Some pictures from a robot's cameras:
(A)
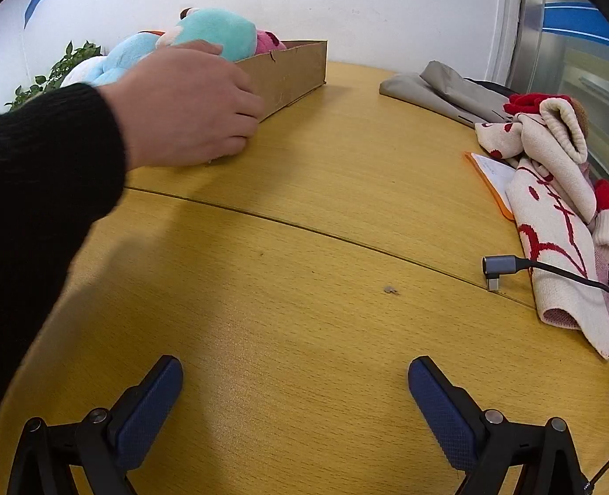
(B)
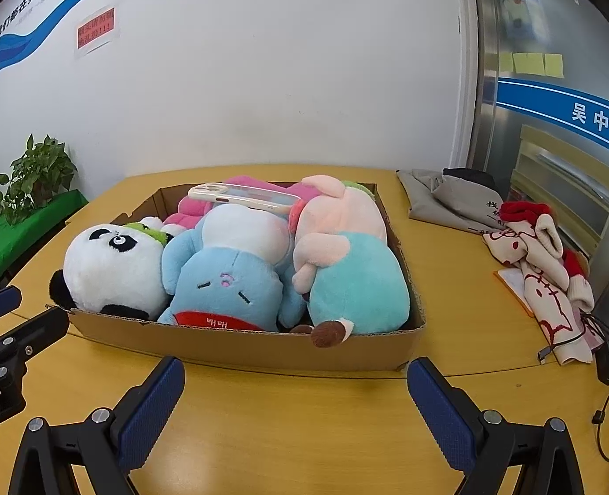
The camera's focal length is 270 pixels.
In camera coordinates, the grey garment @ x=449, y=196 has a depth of 0.57 metres.
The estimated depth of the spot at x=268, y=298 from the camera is 0.26 metres.
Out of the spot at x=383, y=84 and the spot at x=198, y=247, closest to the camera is the spot at x=198, y=247.
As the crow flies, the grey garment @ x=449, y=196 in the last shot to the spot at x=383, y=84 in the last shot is 0.46 metres.
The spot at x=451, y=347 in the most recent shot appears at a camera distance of 0.28 metres.
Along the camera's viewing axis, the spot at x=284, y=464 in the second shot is 0.18 metres out.
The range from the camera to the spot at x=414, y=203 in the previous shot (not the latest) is 0.19 metres.
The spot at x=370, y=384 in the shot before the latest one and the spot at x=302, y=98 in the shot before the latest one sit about 0.38 metres from each other.
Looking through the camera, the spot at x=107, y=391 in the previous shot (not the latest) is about 0.09 metres away.
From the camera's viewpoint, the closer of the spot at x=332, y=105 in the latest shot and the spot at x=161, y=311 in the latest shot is the spot at x=161, y=311 in the latest shot.
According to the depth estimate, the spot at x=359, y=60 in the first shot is 0.65 metres from the camera.
